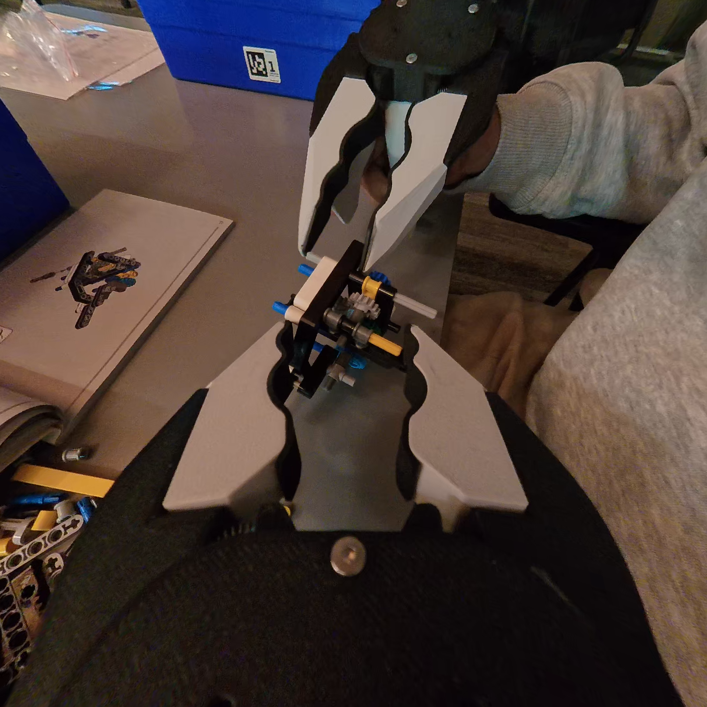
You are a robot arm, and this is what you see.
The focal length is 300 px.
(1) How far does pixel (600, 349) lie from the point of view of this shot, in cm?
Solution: Looks like 17.1cm.
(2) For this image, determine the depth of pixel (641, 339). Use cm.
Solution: The camera is 15.9cm from pixel (641, 339).
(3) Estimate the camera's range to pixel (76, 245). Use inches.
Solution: Looks like 9.2in.
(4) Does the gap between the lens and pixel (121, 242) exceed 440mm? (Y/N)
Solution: N.
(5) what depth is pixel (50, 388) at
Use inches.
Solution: 6.8in or so.
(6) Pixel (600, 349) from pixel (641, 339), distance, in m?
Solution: 0.018m or so.
